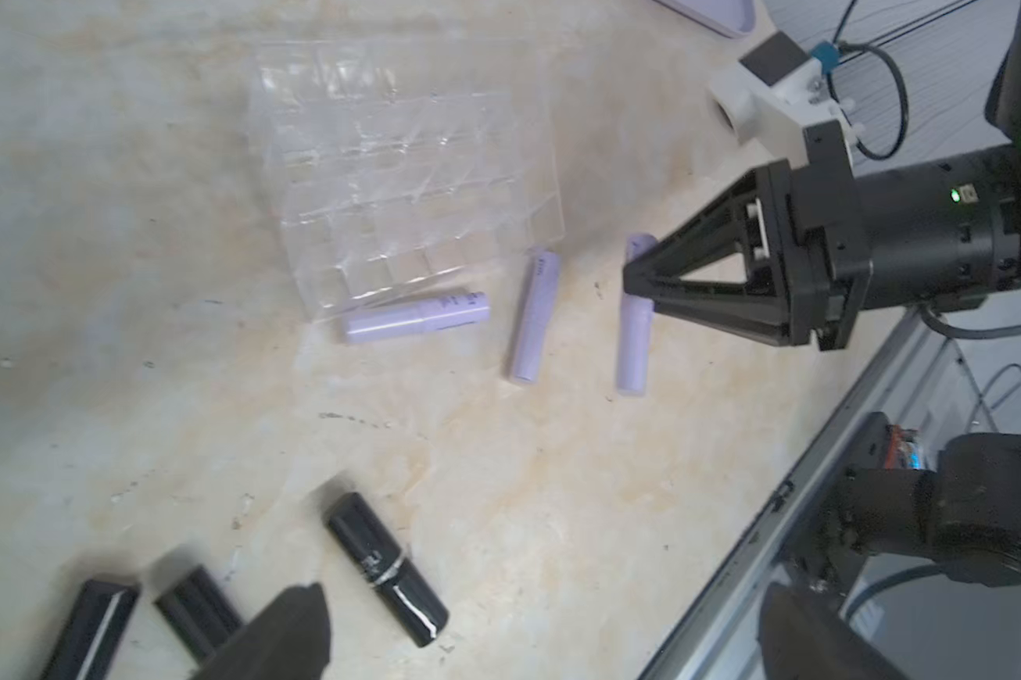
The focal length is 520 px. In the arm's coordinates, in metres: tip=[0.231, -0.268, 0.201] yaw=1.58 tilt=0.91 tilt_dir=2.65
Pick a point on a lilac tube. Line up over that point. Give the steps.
Lilac tube: pixel (545, 266)
Going straight down, the gripper lands at: (328, 526)
Offset right in the image ≈ 0.114 m
Offset up in the image ≈ 0.136 m
Image right, in the arm's axes = (cos(yaw), sin(yaw)) = (cos(1.58), sin(1.58)) = (-0.009, 1.000)
Image up, in the arm's axes = (-sin(yaw), cos(yaw)) = (-1.000, -0.009)
Move = offset right · image right + offset up · image up = 0.114 · (-0.009, 1.000) + 0.136 · (-1.000, -0.009) = (-0.137, 0.113) m
Target = tip + move = (0.231, -0.268) + (-0.137, 0.113) = (0.094, -0.155) m
Distance to move = √((-0.137)² + 0.113²) = 0.178 m
Already lined up (within 0.02 m)? 0.178 ≥ 0.02, so no
